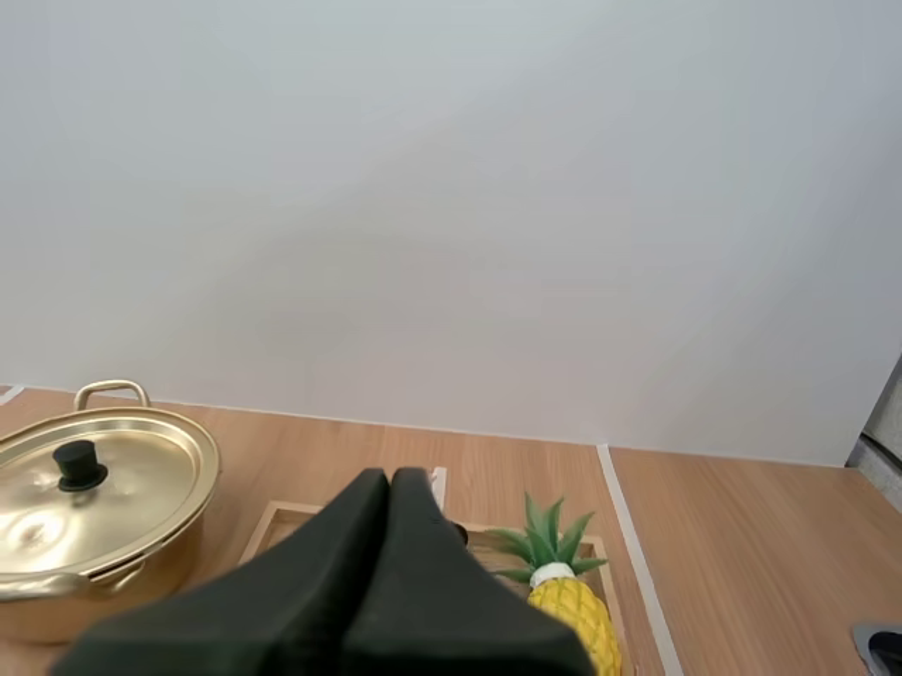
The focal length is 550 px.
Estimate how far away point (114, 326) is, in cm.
53.6
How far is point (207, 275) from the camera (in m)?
0.51
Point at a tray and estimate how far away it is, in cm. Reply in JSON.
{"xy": [283, 517], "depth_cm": 42.6}
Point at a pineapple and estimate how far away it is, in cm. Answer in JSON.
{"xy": [553, 569], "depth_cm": 34.8}
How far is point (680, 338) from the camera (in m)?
0.51
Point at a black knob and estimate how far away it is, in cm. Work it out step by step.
Location: (82, 472)
Edges: (75, 440), (85, 489)
Apparent size = √((85 − 75)² + (489 − 440)²) = 50 px
Actual size ≈ 3.2 cm
Distance from the camera = focal length × actual size ÷ apparent size = 550 × 3.2 ÷ 50 = 35.2 cm
